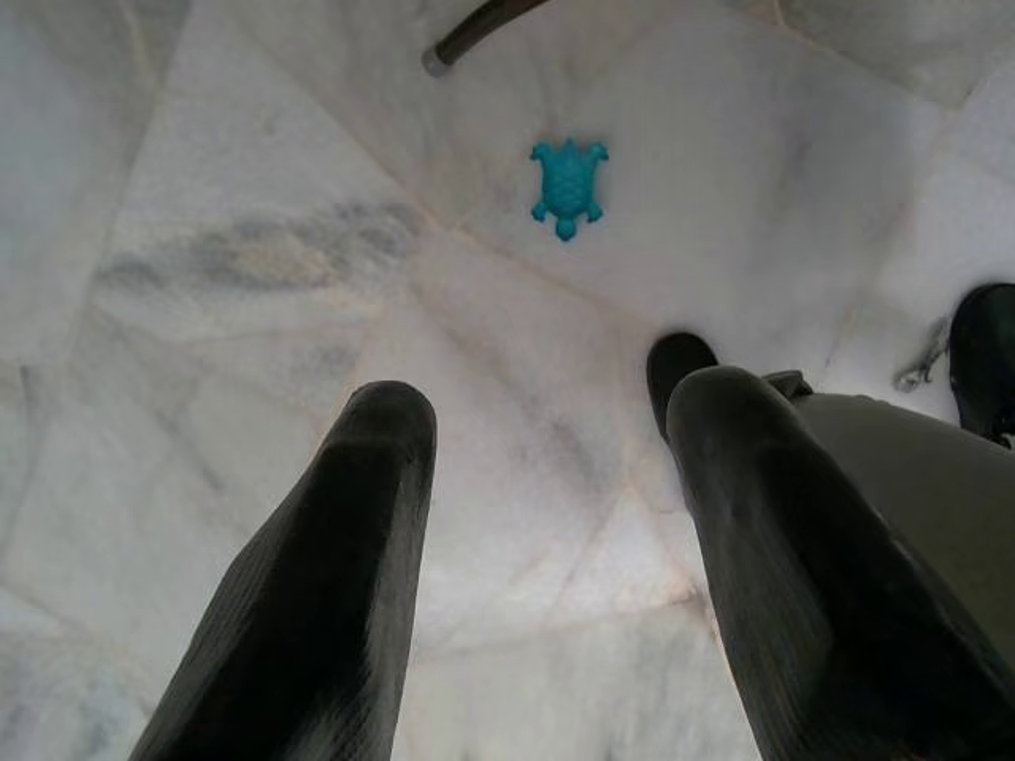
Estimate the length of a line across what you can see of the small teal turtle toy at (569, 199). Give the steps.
Real size ≈ 9.2 cm
Endpoints: (569, 138), (569, 240)
Apparent size = 240 - 138 = 102 px
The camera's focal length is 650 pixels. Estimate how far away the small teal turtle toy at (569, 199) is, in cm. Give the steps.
Distance from the camera = focal length * real size / apparent size = 650 * 9.2 / 102 = 58.6 cm
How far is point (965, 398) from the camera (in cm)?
58.4
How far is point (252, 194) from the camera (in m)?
0.66
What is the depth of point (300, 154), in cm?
65.0
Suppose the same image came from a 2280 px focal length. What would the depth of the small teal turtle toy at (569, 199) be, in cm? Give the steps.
Distance from the camera = focal length * real size / apparent size = 2280 * 9.2 / 102 = 205.6 cm
